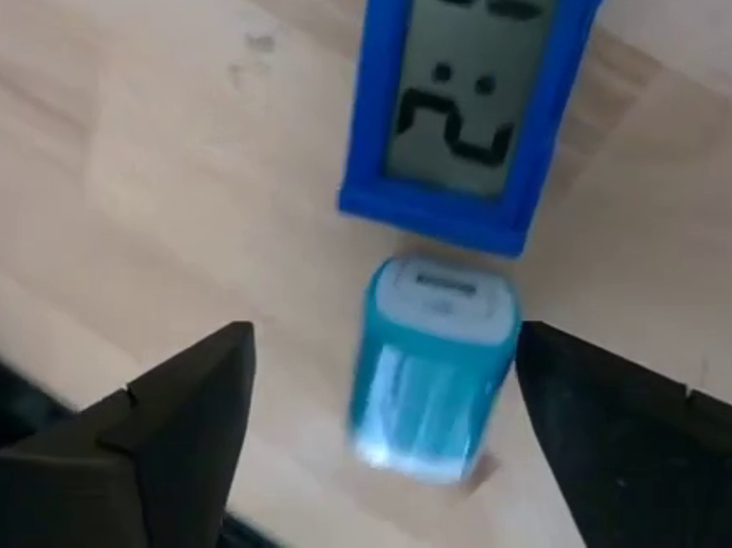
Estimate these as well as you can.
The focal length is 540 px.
**Question:** Pulling the blue digital clock toward the side edge of the photo it's closest to: right or left?
**Answer:** right

**Question:** To tow the blue digital clock closer to the centre of the photo, which side of it should the rope be tied to, left or right?
**Answer:** left

**Question:** If the picture were flipped upside down, would the small teal block at 438,370 be below the blue digital clock?
**Answer:** no

